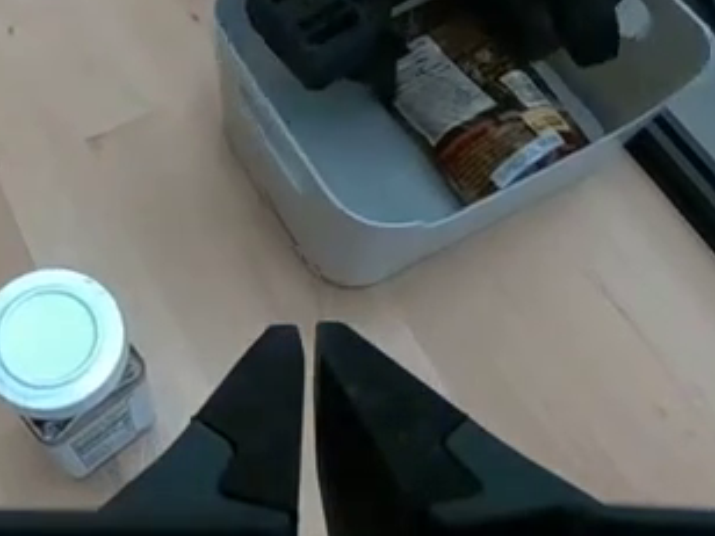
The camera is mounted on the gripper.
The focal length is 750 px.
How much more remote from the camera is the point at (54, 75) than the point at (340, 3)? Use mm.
It's 62 millimeters farther away.

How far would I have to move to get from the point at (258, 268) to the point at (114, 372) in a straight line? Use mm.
Approximately 141 millimeters.

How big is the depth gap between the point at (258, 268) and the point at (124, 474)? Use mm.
Approximately 49 millimeters.

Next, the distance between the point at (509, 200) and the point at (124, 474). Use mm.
Around 205 millimeters, point to point.

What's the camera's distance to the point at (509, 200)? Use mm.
Estimated at 350 millimeters.

